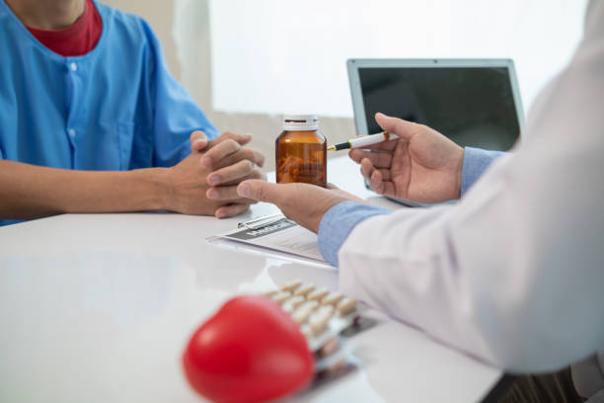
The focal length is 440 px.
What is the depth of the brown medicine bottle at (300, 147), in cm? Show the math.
Opposite edges: (300, 114), (300, 182)
Actual size ≈ 11.2 cm
Apparent size = 182 - 114 = 68 px
Distance = focal length · actual size / apparent size = 440 · 11.2 / 68 = 72.5 cm
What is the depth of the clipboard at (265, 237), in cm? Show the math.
Opposite edges: (217, 237), (326, 263)
Actual size ≈ 17.6 cm
Apparent size = √((326 - 217)² + (263 - 237)²) = 112 px
Distance = focal length · actual size / apparent size = 440 · 17.6 / 112 = 69.1 cm
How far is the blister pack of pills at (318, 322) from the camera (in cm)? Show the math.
Opposite edges: (299, 282), (356, 366)
Actual size ≈ 8.6 cm
Apparent size = √((356 - 299)² + (366 - 282)²) = 102 px
Distance = focal length · actual size / apparent size = 440 · 8.6 / 102 = 37.1 cm
